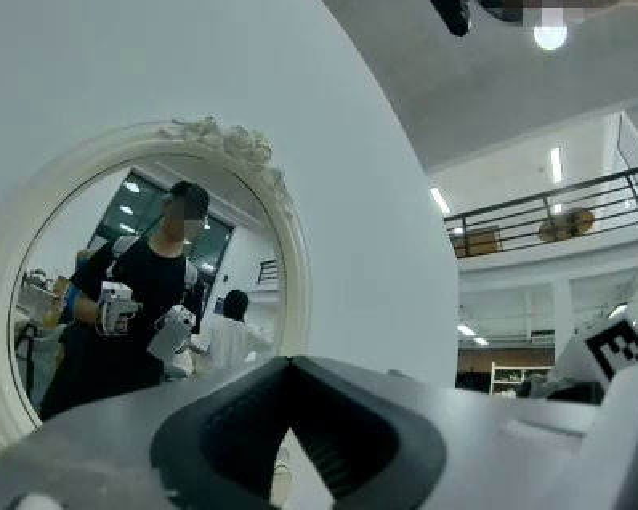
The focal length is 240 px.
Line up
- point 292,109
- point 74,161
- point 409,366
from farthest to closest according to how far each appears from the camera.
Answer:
point 409,366 > point 292,109 > point 74,161

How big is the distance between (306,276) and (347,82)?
952 mm

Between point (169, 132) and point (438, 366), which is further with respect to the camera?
point (438, 366)

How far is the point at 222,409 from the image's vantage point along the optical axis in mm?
67

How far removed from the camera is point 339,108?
0.83 metres

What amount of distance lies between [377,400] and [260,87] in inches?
27.15

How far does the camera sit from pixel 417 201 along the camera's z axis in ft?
4.25

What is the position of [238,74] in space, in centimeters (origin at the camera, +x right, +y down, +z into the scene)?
(-18.9, -44.8, 48.3)

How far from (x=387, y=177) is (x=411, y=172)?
40.6 centimetres

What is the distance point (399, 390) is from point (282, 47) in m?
0.95

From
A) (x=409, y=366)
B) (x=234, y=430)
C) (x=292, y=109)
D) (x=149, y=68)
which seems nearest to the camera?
(x=234, y=430)

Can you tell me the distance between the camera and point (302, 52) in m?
0.73

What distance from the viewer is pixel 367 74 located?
47.48 inches

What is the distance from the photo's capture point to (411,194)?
4.009ft

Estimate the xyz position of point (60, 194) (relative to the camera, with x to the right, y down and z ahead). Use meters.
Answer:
(-0.359, -0.079, 0.218)

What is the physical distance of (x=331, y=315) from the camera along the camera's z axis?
0.59m

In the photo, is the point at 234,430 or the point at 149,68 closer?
the point at 234,430

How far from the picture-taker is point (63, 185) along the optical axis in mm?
217

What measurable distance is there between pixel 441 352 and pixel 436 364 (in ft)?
0.36

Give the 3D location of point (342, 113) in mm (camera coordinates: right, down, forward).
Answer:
(101, -537, 839)

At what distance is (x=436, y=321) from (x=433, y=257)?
1.133 feet

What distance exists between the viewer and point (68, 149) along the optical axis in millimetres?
217

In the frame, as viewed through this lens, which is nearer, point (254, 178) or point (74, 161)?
point (74, 161)
